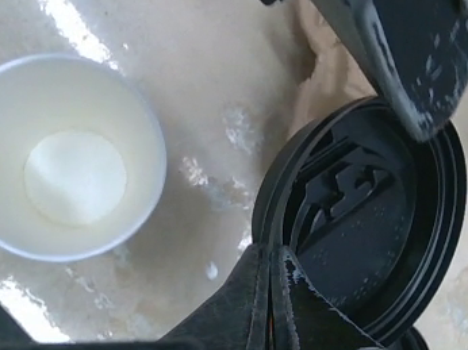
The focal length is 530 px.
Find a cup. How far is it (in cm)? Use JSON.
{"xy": [56, 149], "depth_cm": 32.6}
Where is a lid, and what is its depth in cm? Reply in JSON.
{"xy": [365, 200], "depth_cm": 16.5}
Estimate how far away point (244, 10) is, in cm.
36.7
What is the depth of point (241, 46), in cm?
36.4
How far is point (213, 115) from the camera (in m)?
0.355
